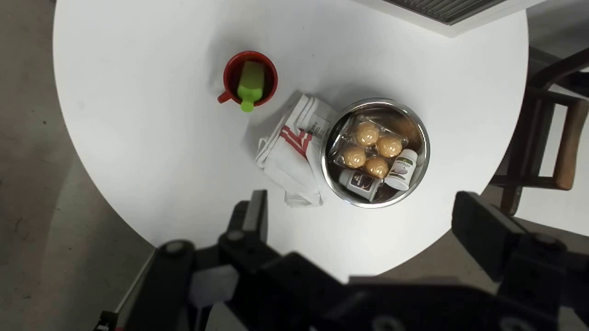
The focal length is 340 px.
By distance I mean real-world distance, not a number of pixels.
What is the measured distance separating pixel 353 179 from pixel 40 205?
132.4cm

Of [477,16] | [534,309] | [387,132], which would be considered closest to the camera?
[534,309]

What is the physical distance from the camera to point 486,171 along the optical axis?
0.721 metres

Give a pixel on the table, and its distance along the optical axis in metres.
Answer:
[151, 137], 0.632 metres

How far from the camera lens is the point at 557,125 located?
1.173 metres

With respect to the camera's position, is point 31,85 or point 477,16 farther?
point 31,85

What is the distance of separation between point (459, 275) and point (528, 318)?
187.9 centimetres

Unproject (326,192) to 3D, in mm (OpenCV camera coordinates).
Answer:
(65, 53, 691)

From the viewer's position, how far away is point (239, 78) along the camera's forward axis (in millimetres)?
599

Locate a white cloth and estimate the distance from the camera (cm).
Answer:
[290, 171], 65.2 cm

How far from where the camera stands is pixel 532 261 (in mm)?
98

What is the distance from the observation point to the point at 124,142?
0.627 metres

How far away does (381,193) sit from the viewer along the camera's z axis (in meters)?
0.620

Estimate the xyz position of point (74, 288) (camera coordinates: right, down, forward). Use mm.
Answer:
(-908, 507, 1394)

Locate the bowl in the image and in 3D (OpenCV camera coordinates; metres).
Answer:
(408,122), at (0.204, -0.080, 0.605)

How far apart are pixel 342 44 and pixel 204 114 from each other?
0.967 feet

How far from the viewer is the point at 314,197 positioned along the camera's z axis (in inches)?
26.40

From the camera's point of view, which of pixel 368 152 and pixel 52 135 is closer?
pixel 368 152

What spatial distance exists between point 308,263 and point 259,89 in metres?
0.477

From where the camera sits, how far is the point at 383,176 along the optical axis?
602mm
